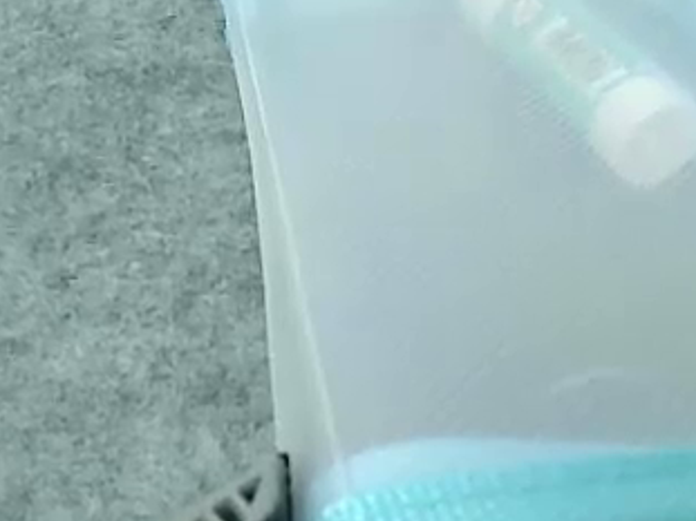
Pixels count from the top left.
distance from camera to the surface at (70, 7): 28.8 centimetres
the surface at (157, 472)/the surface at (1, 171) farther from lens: The surface at (1, 171)
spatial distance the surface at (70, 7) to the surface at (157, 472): 14.4 centimetres
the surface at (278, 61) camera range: 24.6 centimetres
